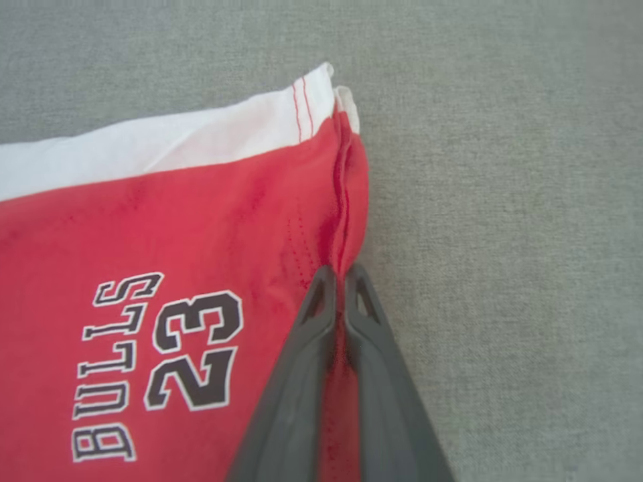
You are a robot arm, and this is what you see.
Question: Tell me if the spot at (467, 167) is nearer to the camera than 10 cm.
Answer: Nope

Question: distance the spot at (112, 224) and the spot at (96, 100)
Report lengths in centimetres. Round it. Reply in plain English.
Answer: It's about 8 cm.

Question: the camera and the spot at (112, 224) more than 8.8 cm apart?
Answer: Yep

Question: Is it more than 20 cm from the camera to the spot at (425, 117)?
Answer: Nope

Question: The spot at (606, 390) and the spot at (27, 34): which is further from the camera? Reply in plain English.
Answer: I think the spot at (27, 34).

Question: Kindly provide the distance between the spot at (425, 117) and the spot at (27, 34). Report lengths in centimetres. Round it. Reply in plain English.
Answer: Roughly 23 cm in a straight line.

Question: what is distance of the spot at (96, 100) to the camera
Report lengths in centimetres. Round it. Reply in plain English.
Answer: The camera is 18 cm from the spot at (96, 100).

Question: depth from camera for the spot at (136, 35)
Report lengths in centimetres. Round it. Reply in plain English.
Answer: It's roughly 19 cm from the lens.

